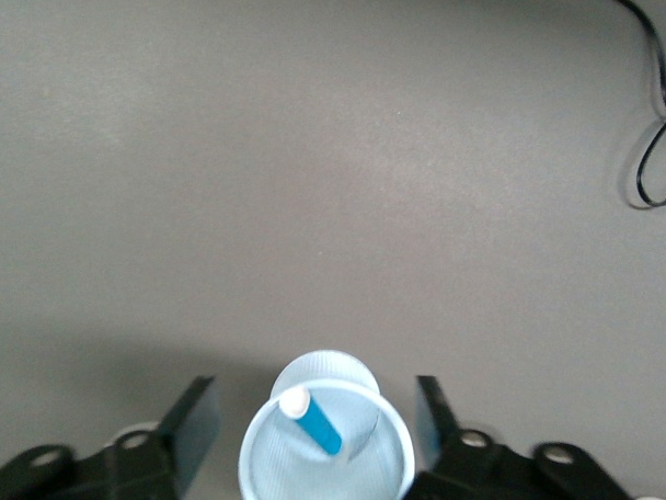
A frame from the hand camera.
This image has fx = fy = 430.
[request] Find the pale blue tumbler. Give the pixel, then the depth in mm.
[reply] x=392, y=470, 243 millimeters
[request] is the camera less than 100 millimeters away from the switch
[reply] Not in the image.
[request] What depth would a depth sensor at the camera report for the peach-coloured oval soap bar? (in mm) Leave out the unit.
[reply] Not found.
